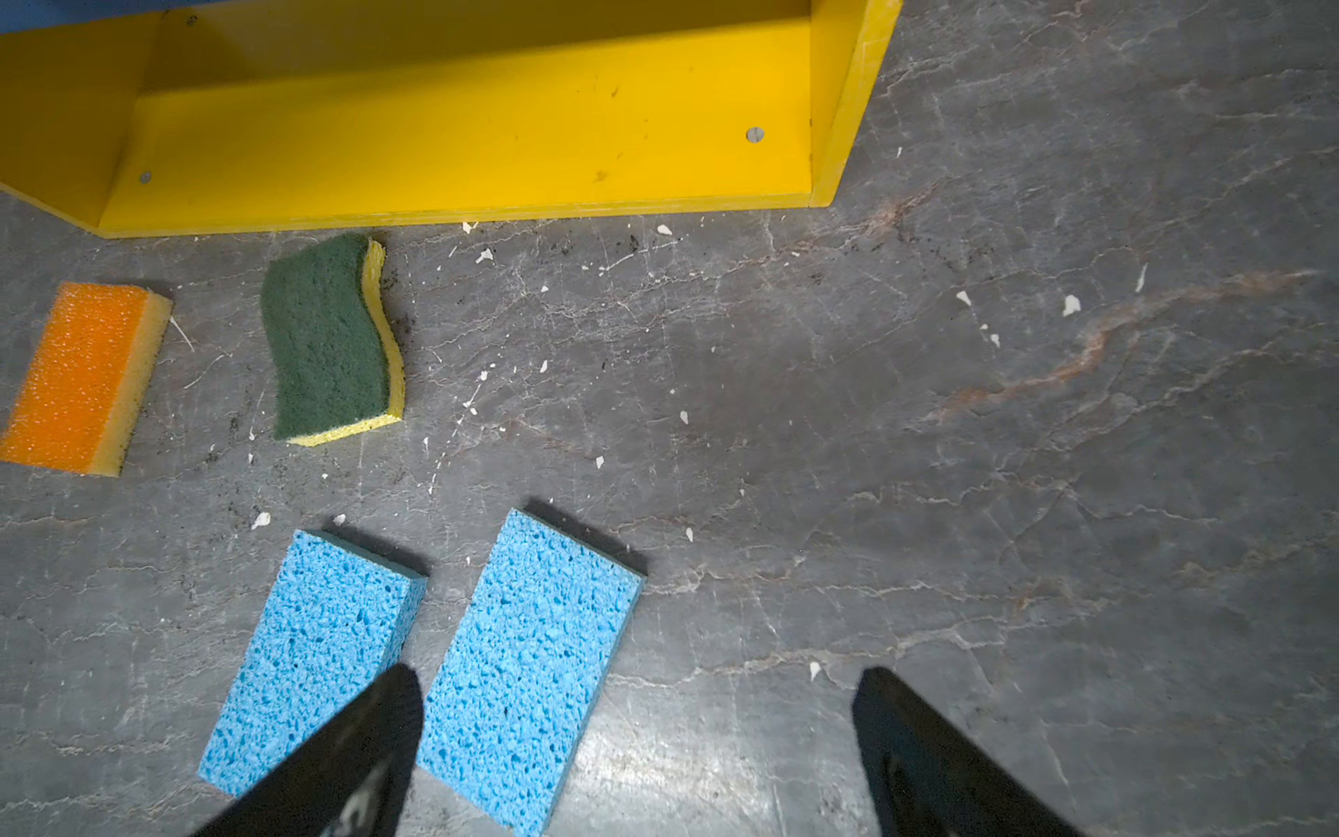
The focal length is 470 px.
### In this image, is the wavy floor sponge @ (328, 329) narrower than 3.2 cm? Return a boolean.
false

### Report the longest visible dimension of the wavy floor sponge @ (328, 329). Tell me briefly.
The true length of the wavy floor sponge @ (328, 329), not its pixel size, is 11.3 cm.

